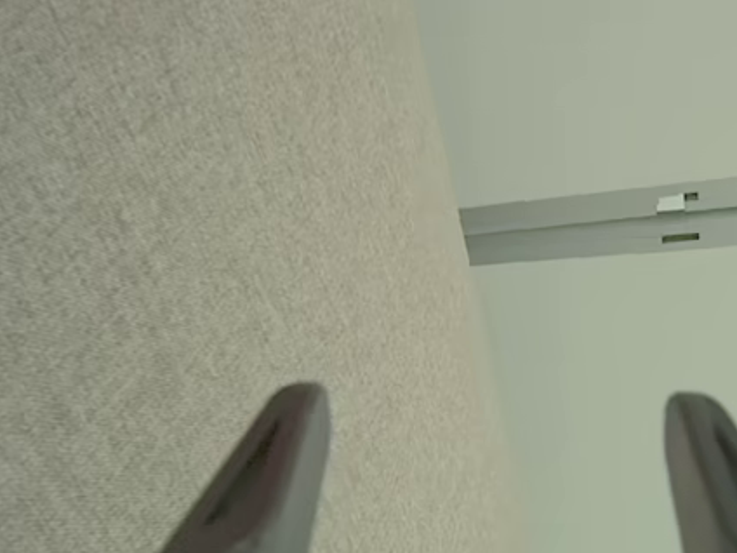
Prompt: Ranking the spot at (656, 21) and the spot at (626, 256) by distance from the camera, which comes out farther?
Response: spot at (626, 256)

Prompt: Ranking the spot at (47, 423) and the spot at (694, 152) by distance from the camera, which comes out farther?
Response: spot at (694, 152)

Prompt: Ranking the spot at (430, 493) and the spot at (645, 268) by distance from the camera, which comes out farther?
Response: spot at (645, 268)

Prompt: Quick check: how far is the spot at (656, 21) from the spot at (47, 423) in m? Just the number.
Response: 0.591

